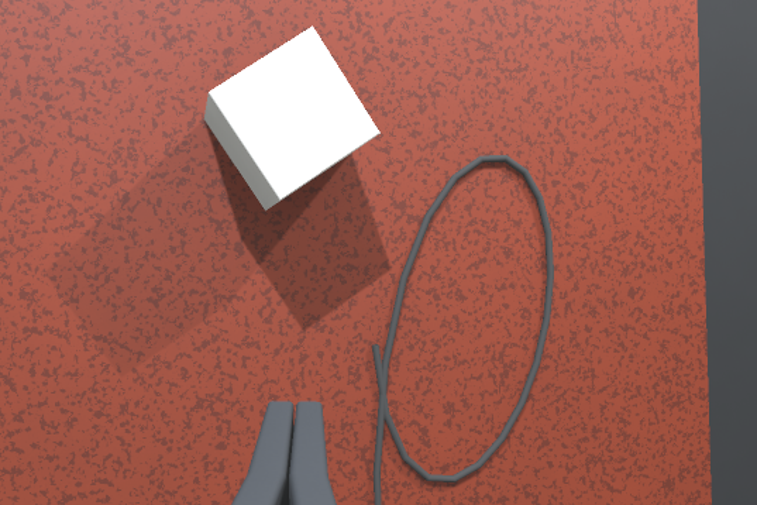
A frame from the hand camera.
how far should the hand go to the side and up or down to be in front of the block located at (288, 117)
Reply in plain English.
To face the block located at (288, 117) head-on, the hand should translate 0.01 m to the left and 0.06 m up.
The point at (448, 342) left of the gripper? (Y/N)
N
fingertips—the point at (251, 223) distance? Reply in plain English.
Right now, the point at (251, 223) is 0.14 m from the gripper tips.
The point at (168, 95), left or right of the fingertips, and how much? Reply in plain English.
The TCP must translate sideways to align with the point at (168, 95), by 0.06 m to the left.
How far ahead of the fingertips, along the approach axis, is the block located at (288, 117)? Reply in plain English.
The along-axis distance from the fingertips to the block located at (288, 117) works out to 0.11 m.
